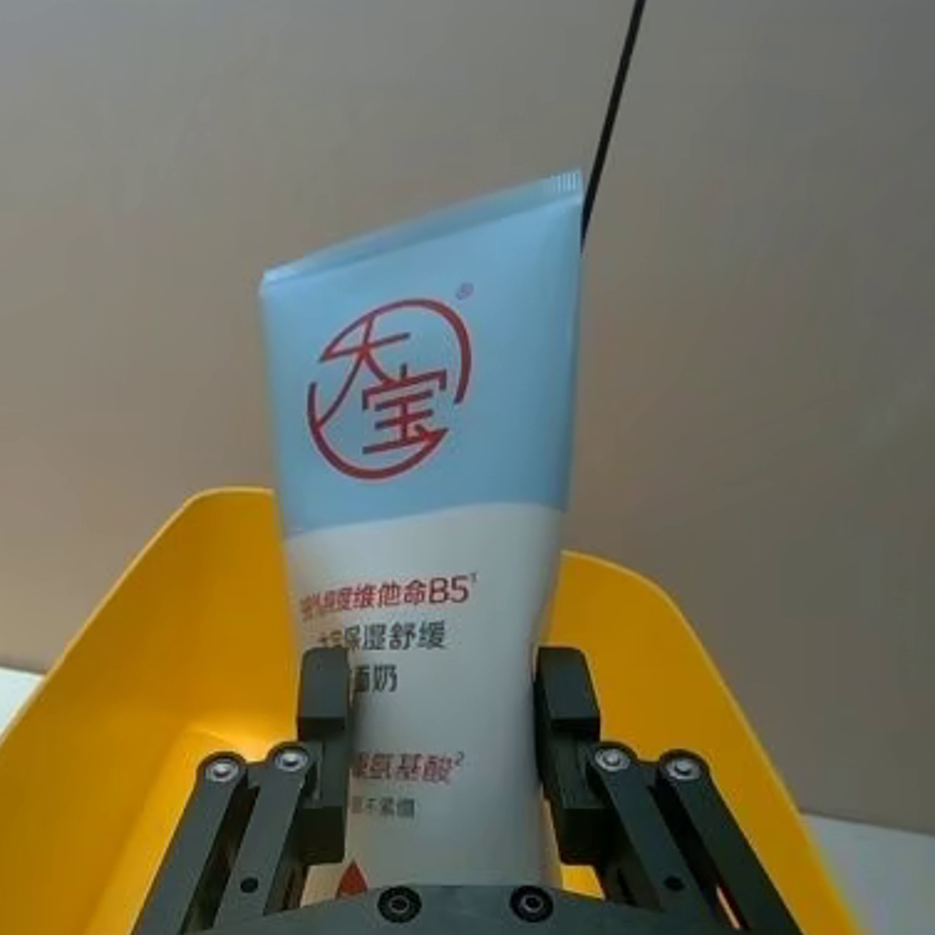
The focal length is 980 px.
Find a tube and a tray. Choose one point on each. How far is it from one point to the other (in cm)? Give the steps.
Tube: at (417, 336), depth ~ 16.2 cm
Tray: at (26, 886), depth ~ 24.5 cm
Offset in the image plane ~ 15.8 cm
Depth offset = 24.5 - 16.2 = 8.3 cm
Total distance = sqrt(offset in the image plane**2 + depth offset**2) = sqrt(15.8**2 + 8.3**2) = 17.8 cm
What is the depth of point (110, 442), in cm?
42.9
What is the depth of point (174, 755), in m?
0.408
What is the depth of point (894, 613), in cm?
45.1
